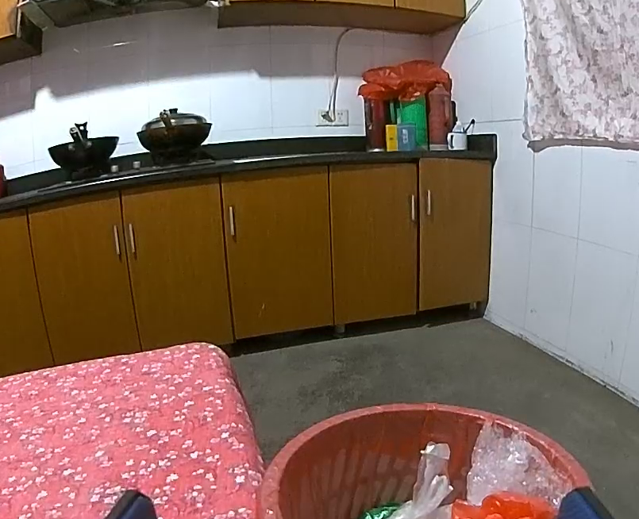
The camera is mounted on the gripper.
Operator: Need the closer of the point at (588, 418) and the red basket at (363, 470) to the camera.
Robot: the red basket at (363, 470)
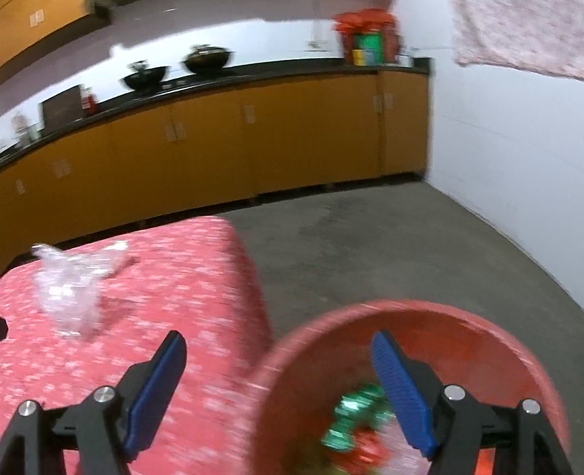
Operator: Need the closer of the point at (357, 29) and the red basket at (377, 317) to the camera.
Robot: the red basket at (377, 317)
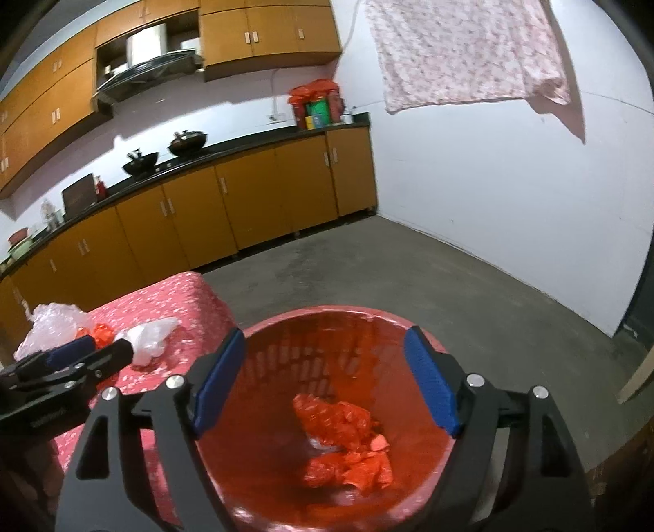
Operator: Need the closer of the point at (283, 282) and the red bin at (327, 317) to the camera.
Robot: the red bin at (327, 317)
